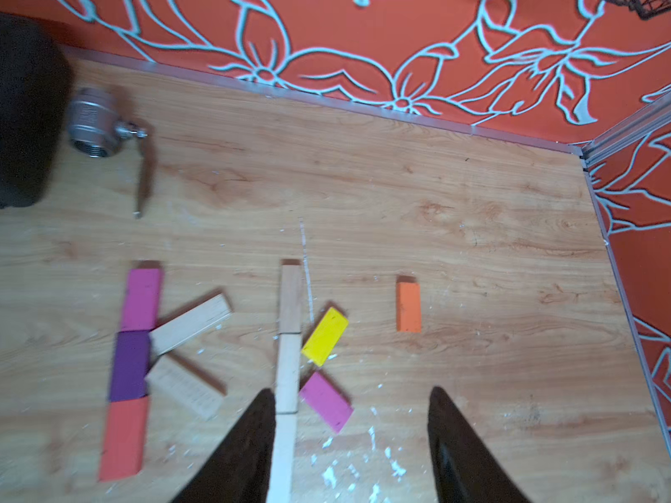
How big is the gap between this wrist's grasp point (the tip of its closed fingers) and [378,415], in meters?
0.28

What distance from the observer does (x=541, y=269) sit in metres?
0.46

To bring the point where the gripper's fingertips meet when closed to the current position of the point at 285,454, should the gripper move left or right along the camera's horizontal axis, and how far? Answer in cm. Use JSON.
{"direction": "left", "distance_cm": 5.6}

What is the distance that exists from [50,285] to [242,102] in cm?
30.3

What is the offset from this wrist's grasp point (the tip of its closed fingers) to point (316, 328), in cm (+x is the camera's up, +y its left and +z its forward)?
(-3.8, 2.7, 24.4)

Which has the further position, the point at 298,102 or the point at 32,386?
the point at 298,102

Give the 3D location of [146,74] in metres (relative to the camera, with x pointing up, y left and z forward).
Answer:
(0.227, 0.256, 0.392)

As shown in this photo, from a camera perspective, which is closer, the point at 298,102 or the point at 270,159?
the point at 270,159

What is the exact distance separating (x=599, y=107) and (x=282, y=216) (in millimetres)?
594

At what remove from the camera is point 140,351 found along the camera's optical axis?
0.30 m

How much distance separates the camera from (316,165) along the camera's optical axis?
41.5cm

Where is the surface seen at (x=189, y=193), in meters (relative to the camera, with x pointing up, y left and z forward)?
(0.069, 0.182, 0.363)

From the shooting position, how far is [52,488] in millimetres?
269

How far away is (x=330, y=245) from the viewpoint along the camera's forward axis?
0.39 meters

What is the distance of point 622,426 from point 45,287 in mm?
774

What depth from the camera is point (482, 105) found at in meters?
0.47

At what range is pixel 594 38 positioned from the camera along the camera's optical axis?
0.37 m

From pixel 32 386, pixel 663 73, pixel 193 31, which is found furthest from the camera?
pixel 663 73

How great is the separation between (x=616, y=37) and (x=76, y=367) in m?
0.76

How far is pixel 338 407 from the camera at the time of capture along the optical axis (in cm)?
32.0

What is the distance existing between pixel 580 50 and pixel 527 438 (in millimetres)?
522

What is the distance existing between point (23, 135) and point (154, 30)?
0.614 ft

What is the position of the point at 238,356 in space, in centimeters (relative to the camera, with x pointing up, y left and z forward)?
(-10.9, 10.8, 32.7)

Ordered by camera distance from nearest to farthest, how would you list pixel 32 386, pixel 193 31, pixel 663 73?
1. pixel 32 386
2. pixel 193 31
3. pixel 663 73

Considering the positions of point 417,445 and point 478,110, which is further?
point 478,110

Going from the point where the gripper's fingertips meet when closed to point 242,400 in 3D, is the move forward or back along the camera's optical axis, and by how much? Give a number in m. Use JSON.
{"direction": "forward", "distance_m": 0.219}

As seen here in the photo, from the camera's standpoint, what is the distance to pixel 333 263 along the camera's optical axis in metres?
0.38
